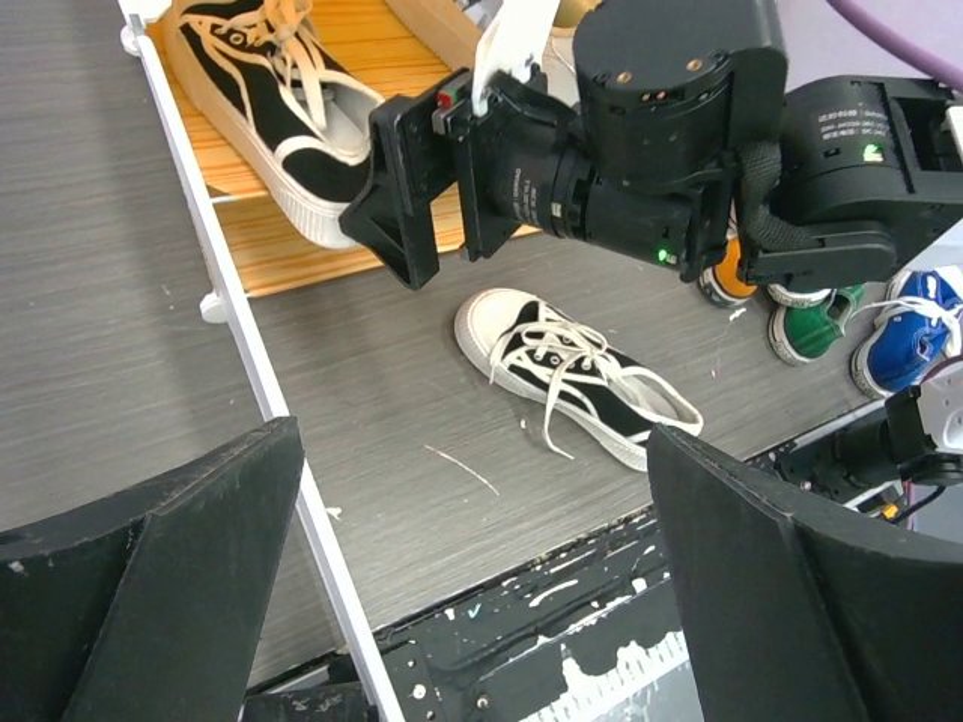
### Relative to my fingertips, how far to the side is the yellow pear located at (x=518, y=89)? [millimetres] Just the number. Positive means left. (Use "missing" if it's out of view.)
missing

### How far are the tips of the gripper jaws from the black shoe located at (x=279, y=106)? [millimetres] Just the number. (Use "missing" if it's out of view.)
306

